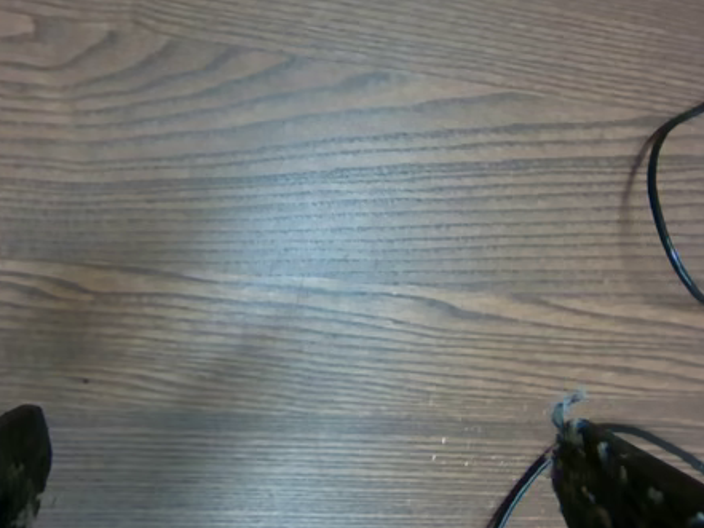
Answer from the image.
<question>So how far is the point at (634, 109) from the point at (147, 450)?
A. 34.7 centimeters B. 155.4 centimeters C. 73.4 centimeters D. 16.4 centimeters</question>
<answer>A</answer>
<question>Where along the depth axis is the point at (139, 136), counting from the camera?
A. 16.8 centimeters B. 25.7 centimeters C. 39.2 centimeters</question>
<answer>B</answer>
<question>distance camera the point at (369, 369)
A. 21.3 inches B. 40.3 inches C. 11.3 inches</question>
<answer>C</answer>
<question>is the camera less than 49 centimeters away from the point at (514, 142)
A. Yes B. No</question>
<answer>A</answer>
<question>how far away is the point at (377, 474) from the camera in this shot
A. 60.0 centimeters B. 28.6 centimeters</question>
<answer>B</answer>
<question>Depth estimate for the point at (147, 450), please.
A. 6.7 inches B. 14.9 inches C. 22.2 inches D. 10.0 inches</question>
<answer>D</answer>
